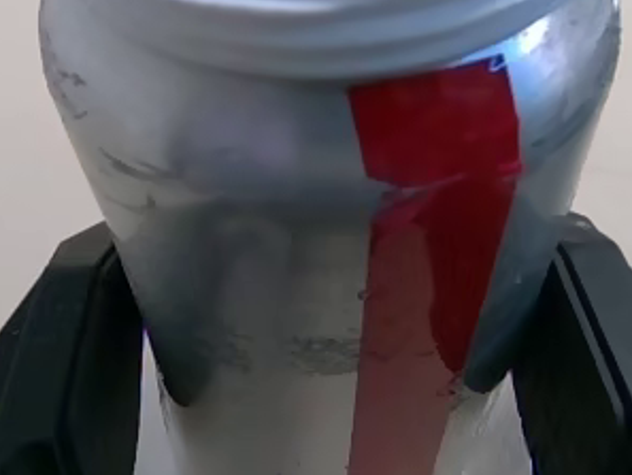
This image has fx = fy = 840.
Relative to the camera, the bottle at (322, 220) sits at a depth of 7.1 cm.
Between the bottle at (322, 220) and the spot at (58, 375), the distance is 3.9 cm.
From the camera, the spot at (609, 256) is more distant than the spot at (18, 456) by 2.4 cm.
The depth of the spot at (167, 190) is 7.3 cm.
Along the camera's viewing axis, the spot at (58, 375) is 9.1 cm out.
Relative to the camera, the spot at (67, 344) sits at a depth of 9.5 cm.
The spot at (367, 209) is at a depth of 7.0 cm.
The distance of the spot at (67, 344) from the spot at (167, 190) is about 3.1 cm.
